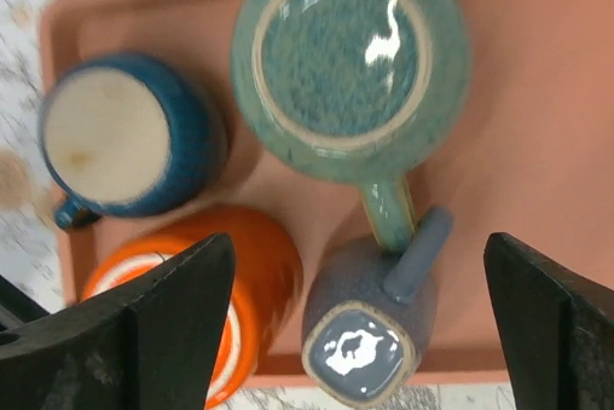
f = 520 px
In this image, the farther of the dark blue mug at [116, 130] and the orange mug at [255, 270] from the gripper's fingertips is the dark blue mug.
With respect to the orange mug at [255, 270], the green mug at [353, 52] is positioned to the right in the frame.
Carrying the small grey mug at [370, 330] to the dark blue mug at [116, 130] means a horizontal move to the left in the frame.
